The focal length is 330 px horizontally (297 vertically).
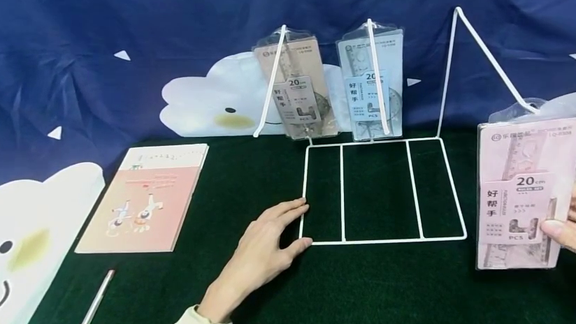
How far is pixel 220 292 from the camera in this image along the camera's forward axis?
1.524ft

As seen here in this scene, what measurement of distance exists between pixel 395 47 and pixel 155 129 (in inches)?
21.34

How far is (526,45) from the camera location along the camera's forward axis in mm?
388

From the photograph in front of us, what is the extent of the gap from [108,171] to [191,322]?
1.471 ft

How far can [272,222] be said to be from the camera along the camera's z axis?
51.7cm

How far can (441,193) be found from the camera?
0.54 m

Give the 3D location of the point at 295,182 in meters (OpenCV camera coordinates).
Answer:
(0.016, 0.041, 0.625)

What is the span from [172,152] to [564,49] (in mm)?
714

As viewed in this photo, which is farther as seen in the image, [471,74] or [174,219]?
[174,219]

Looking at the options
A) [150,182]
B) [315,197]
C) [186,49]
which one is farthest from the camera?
[150,182]

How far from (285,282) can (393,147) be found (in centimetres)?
31.4

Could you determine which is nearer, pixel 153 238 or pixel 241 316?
pixel 241 316

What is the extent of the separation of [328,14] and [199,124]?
0.38m

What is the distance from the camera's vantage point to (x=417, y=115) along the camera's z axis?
1.904 feet

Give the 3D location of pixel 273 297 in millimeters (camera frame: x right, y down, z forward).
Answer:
(-18, 217, 519)

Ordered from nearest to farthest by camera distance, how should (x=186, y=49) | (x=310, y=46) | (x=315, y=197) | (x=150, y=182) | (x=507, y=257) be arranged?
(x=507, y=257), (x=310, y=46), (x=186, y=49), (x=315, y=197), (x=150, y=182)

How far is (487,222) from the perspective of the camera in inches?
12.91

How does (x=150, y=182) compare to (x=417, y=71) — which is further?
(x=150, y=182)

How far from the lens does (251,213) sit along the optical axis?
0.61m

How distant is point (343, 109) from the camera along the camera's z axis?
599mm

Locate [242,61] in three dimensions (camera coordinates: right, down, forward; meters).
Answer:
(-0.064, -0.162, 0.484)

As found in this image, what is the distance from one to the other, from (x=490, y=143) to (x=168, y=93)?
21.05 inches

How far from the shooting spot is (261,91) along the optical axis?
21.26 inches
